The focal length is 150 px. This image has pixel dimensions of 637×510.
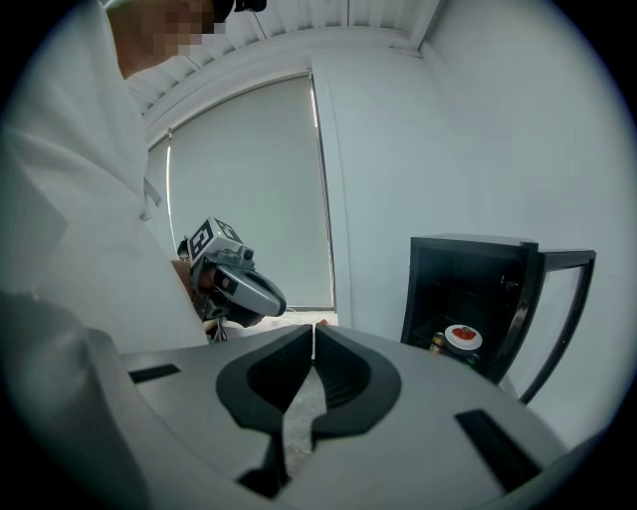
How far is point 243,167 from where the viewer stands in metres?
1.027

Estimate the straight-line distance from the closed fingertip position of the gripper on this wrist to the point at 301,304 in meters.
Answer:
1.142

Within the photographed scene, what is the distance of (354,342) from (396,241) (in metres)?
0.919

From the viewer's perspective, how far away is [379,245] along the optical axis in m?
0.890

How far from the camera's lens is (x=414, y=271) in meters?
0.486

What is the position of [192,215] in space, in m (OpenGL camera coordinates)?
(-1.240, 0.365, -1.202)

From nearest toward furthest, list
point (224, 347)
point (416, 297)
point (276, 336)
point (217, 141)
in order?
point (224, 347) → point (276, 336) → point (416, 297) → point (217, 141)

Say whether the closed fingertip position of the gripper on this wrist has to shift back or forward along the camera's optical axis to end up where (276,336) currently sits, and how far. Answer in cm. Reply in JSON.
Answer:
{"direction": "back", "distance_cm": 2.1}

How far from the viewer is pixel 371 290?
95.6cm

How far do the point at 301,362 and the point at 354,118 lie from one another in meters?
1.173

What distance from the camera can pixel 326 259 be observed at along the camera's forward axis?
3.452ft

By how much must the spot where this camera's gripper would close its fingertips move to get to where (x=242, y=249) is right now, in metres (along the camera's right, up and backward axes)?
(-0.133, 0.059, -0.152)

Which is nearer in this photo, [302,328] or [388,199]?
[302,328]

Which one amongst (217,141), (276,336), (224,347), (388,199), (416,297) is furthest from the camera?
(217,141)

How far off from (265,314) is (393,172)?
97.2cm

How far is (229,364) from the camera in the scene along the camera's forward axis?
5.2 centimetres

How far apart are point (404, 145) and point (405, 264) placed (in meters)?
0.748

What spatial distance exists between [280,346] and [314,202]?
3.248 feet

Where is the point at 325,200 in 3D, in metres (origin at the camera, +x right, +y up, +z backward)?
(0.047, 0.339, -0.948)

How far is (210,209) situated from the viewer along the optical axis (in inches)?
45.45

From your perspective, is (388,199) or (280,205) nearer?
(388,199)

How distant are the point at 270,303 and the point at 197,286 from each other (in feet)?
0.412

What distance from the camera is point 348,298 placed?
3.252 ft

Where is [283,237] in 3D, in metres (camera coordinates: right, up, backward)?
(-0.260, 0.111, -1.080)

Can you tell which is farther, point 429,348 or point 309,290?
point 309,290

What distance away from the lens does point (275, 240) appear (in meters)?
1.097

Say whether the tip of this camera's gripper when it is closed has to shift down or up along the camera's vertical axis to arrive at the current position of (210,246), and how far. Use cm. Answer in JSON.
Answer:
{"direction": "up", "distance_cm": 6.2}
